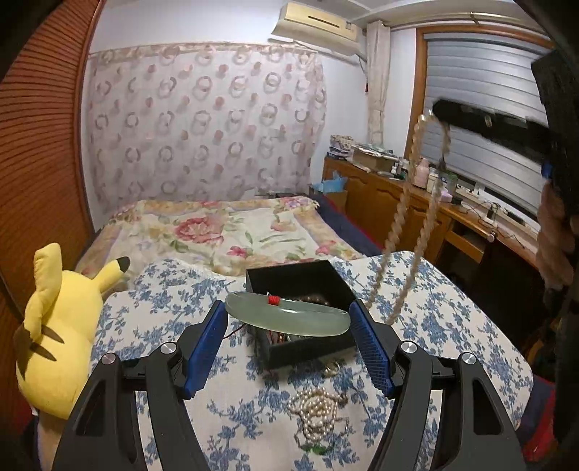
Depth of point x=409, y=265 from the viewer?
Its depth is about 46.1 cm.
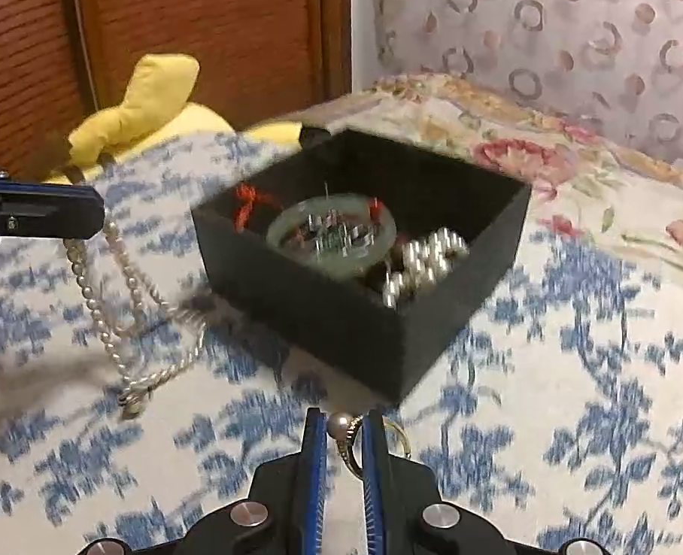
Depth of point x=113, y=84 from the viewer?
Its depth is about 81.4 cm.
